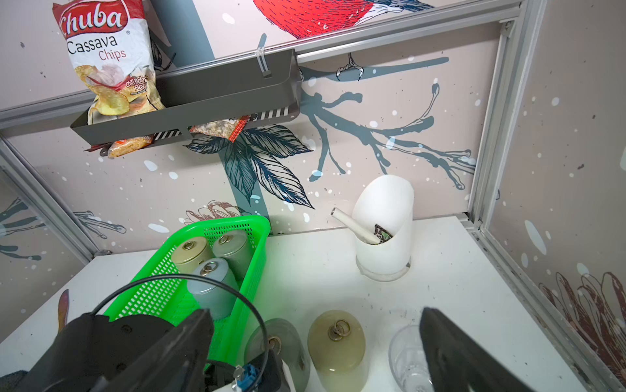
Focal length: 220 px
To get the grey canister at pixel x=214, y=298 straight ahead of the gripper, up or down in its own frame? down
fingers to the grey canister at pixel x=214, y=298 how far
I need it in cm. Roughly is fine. 40
